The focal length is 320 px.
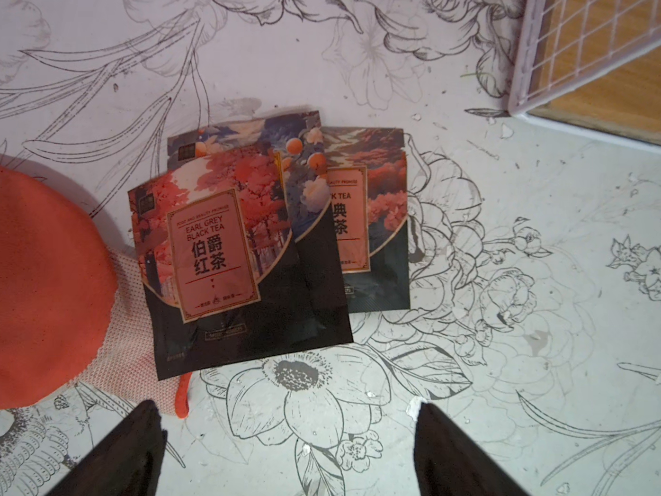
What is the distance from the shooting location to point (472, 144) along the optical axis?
0.578 feet

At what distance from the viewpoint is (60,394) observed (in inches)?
5.89

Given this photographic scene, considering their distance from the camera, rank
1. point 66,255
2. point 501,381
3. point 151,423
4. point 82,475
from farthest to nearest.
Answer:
point 501,381 → point 66,255 → point 151,423 → point 82,475

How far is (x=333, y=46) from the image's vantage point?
0.17 m

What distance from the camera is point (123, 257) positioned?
14.7 centimetres

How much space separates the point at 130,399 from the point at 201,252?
81mm

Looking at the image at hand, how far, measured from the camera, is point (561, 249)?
0.18 metres

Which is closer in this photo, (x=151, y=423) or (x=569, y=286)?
(x=151, y=423)

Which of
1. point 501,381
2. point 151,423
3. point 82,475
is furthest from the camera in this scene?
point 501,381

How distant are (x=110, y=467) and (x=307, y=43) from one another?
17.8 cm

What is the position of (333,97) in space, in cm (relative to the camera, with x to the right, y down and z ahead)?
(0.0, -7.3, 16.6)

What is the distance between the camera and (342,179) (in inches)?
6.41

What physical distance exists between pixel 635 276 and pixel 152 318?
0.815 ft

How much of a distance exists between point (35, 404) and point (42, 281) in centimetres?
6.0

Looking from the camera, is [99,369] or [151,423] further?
[99,369]

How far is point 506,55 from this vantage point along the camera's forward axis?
6.97 inches

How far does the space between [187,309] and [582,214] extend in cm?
20.5

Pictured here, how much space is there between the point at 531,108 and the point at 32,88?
24.8 cm

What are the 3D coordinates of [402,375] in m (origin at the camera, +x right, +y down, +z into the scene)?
(0.036, 0.063, 0.175)

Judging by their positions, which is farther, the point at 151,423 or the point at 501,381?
the point at 501,381

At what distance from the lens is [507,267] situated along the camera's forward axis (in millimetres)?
181

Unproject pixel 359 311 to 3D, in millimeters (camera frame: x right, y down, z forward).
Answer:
(14, 30, 168)

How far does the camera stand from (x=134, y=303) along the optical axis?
0.484ft
